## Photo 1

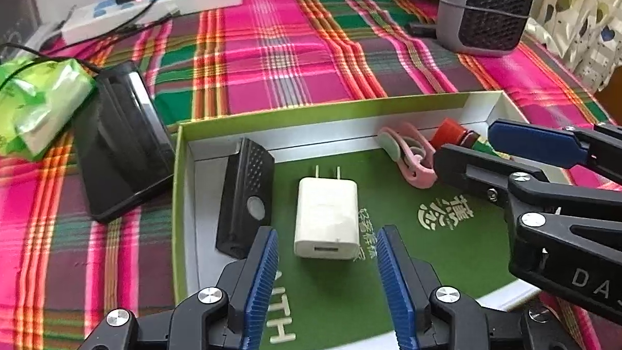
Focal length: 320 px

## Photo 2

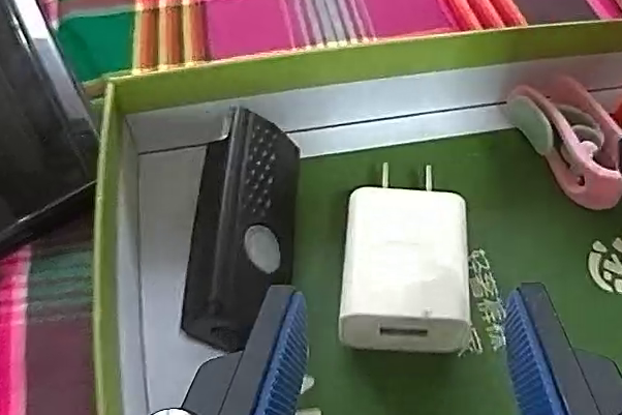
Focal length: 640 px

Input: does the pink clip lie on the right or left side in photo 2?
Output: Right
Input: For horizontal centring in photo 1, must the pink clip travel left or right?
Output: Left
